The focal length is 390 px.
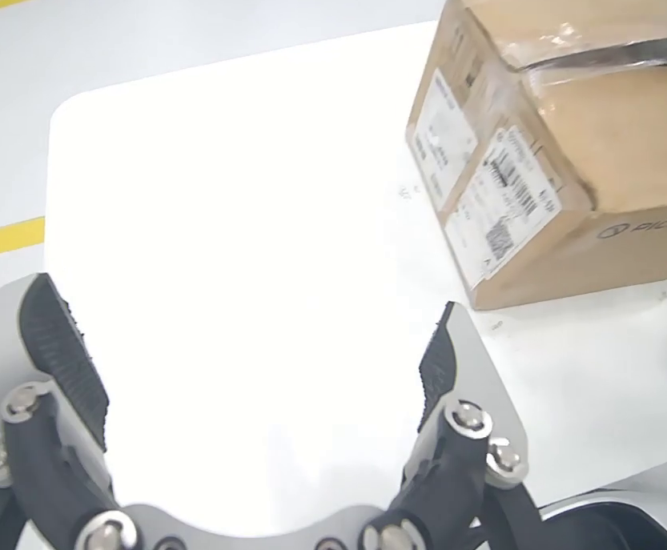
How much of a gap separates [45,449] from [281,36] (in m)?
1.803

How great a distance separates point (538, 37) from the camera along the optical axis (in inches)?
12.56

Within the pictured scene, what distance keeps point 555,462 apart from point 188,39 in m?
1.799

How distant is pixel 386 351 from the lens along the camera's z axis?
366mm

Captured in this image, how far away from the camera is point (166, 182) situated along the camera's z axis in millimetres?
426

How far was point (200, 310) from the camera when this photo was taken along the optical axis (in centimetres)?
36.3

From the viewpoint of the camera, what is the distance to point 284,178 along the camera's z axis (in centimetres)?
44.0

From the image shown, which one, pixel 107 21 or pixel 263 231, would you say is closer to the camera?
pixel 263 231

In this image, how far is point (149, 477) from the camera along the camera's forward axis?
0.961ft

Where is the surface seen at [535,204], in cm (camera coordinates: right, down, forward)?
(13.7, -4.8, 29.3)

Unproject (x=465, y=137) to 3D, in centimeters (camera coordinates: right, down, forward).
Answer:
(11.3, -12.0, 36.2)

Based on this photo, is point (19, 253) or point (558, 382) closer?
point (558, 382)

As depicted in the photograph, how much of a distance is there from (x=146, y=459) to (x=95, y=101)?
467 millimetres

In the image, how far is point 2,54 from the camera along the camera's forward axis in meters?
1.391

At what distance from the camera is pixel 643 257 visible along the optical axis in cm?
33.6

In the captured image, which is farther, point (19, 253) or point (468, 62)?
point (19, 253)

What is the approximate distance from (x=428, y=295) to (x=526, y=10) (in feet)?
0.817
